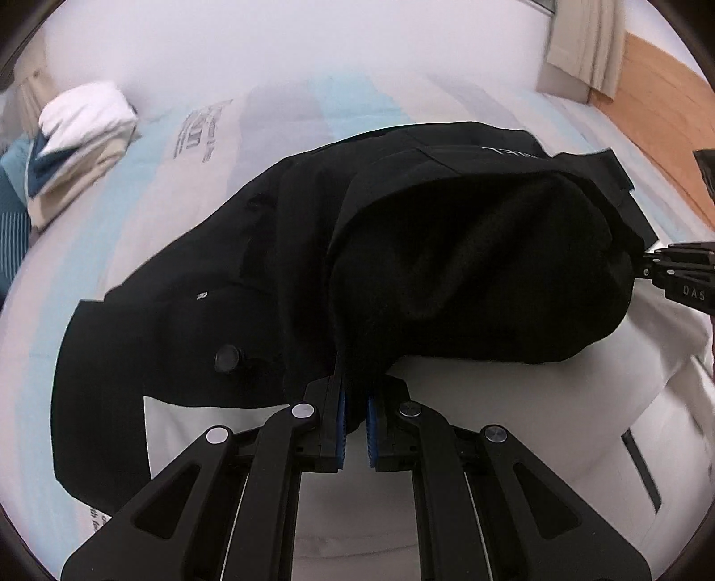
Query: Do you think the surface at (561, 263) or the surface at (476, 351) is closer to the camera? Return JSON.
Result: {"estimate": "surface at (561, 263)"}
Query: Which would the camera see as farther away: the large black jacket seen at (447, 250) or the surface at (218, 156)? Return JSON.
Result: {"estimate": "surface at (218, 156)"}
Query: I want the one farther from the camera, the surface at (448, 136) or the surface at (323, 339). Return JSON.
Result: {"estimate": "surface at (448, 136)"}
